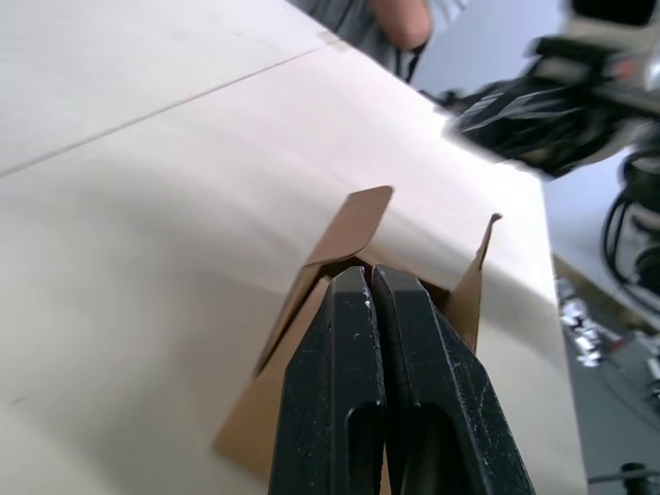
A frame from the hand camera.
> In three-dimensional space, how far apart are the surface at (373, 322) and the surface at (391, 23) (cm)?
91.8 centimeters or so.
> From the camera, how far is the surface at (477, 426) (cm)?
I'd estimate 5.6 centimeters.
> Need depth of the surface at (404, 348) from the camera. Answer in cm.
6.3 centimeters from the camera.
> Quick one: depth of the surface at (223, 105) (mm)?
Approximately 313 millimeters.
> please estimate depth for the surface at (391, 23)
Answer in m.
I'd say 0.843 meters.
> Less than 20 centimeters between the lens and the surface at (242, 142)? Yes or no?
No.
